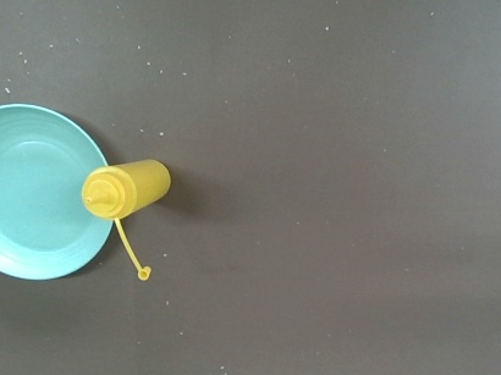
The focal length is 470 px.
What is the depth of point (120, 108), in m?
0.53
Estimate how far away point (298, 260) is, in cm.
56.4
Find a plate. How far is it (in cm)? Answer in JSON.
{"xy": [17, 163], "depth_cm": 54.0}
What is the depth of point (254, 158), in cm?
53.8
